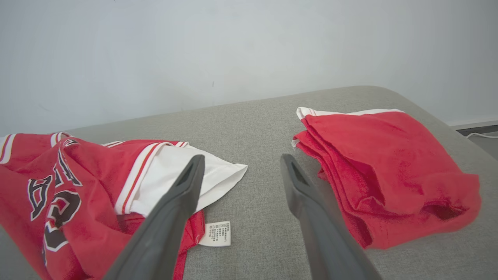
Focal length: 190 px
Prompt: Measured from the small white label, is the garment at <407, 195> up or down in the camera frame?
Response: up

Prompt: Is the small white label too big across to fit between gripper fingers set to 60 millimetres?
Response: no

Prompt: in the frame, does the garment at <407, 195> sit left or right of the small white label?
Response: right

